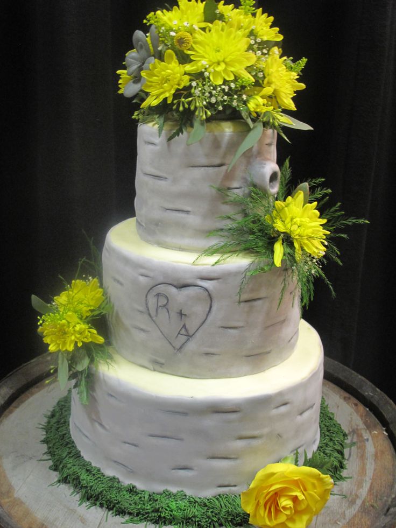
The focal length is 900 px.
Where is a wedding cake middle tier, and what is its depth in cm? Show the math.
Location: (195, 310)
Endpoints: (104, 280), (295, 344)
Apparent size = √((295 - 104)² + (344 - 280)²) = 201 px
Real size ≈ 22.3 cm
Depth = focal length · real size / apparent size = 900 · 22.3 / 201 = 99.9 cm
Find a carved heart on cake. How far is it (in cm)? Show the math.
Location: (178, 311)
Endpoints: (146, 295), (203, 323)
Apparent size = √((203 - 146)² + (323 - 295)²) = 64 px
Real size ≈ 7.0 cm
Depth = focal length · real size / apparent size = 900 · 7.0 / 64 = 98.4 cm
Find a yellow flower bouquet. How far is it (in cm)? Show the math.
Location: (76, 330)
Endpoints: (80, 262), (83, 402)
Apparent size = √((83 - 80)² + (402 - 262)²) = 140 px
Real size ≈ 16.3 cm
Depth = focal length · real size / apparent size = 900 · 16.3 / 140 = 104.8 cm
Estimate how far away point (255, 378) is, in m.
1.02
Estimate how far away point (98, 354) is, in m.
1.04
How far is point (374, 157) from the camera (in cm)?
132.4
